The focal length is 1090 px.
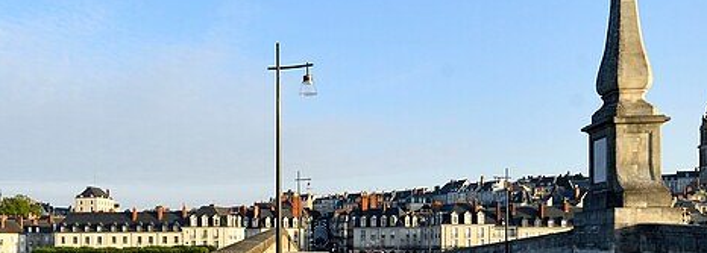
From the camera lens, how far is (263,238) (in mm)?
27839

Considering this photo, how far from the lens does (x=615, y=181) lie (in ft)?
106

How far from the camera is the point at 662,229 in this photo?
31.6 meters

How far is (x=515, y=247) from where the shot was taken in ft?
151

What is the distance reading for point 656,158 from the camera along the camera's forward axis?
31.7 meters

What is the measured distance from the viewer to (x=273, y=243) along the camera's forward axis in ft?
98.7

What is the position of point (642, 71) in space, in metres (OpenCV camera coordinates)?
(7.89, -1.55, 31.95)

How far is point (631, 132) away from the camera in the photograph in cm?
3145

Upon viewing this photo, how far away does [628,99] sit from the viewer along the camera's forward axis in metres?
31.9

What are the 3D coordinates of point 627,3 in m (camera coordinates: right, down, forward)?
(7.72, -3.56, 32.79)

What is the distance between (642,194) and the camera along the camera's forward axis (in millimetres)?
32198

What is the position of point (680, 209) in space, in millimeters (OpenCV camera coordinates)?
(9686, 2473, 35093)
